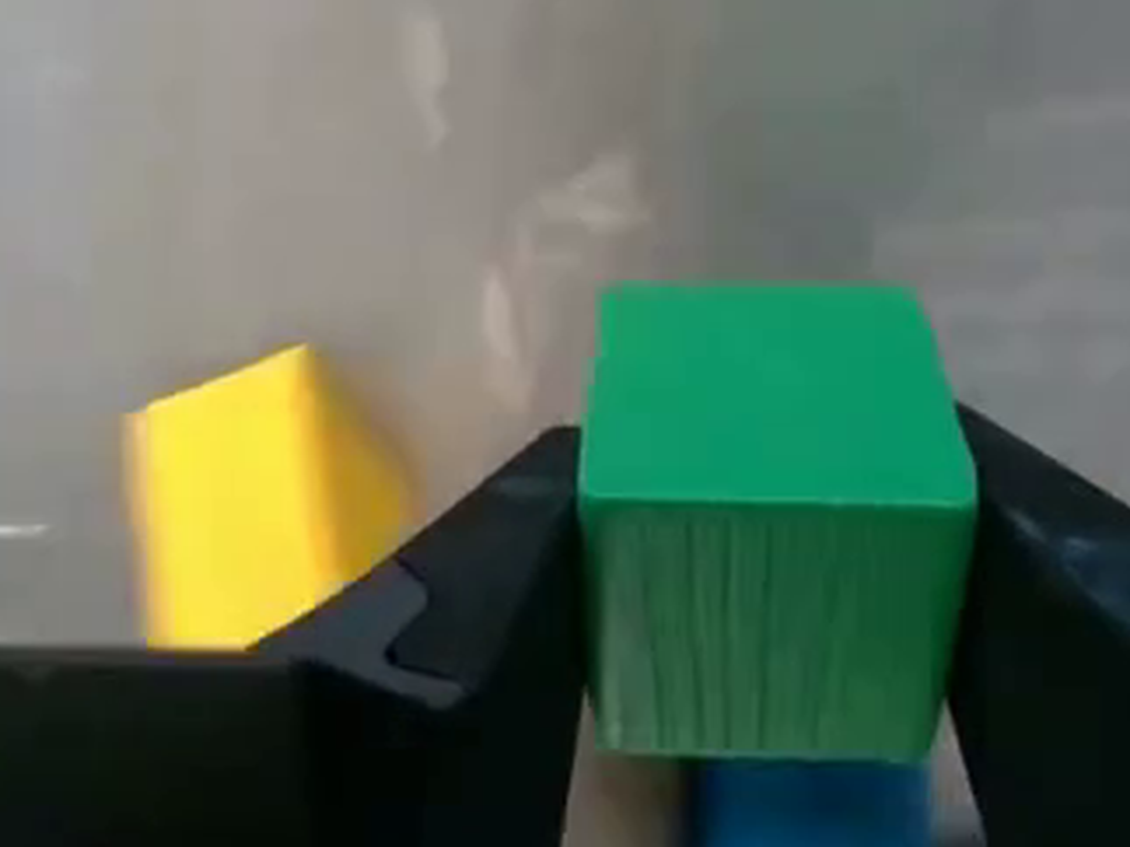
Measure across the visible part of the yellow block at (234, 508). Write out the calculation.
True span ~ 3.8 cm
Endpoints: (136, 548), (393, 444)
Apparent span = sqrt((393 - 136)**2 + (548 - 444)**2) = 277 px
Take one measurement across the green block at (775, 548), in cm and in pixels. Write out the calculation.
True span ~ 4.3 cm
Endpoints: (772, 762), (779, 286)
Apparent span = sqrt((779 - 772)**2 + (762 - 286)**2) = 476 px
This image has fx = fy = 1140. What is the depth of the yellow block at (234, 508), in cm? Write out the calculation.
Depth = focal length * true span / apparent span = 1140 * 3.8 / 277 = 15.6 cm
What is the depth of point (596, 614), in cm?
9.0
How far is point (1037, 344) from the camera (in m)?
0.144
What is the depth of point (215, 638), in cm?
14.9
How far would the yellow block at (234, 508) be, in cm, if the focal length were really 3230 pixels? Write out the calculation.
Depth = focal length * true span / apparent span = 3230 * 3.8 / 277 = 44.3 cm
